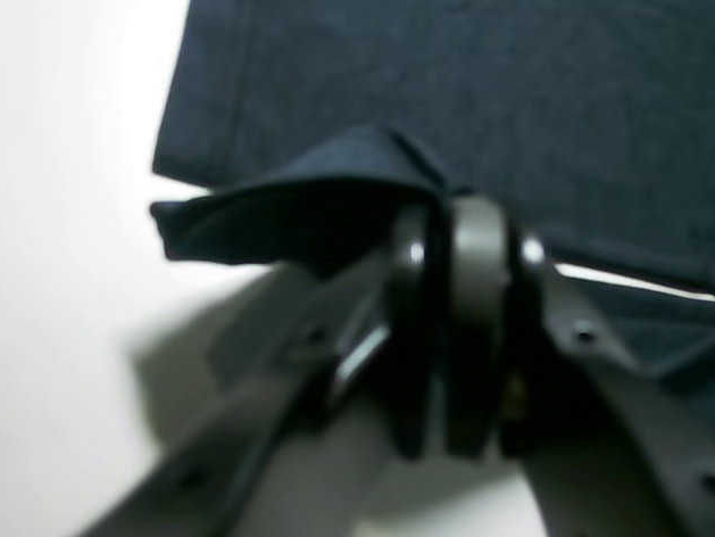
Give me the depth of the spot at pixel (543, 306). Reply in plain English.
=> The estimated depth of the spot at pixel (543, 306) from the camera is 0.090 meters.
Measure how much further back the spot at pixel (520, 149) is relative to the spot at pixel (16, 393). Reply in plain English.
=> The additional distance from the camera to the spot at pixel (520, 149), beyond the spot at pixel (16, 393), is 0.059 meters.
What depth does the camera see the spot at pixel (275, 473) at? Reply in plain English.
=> The spot at pixel (275, 473) is at a depth of 0.068 meters.
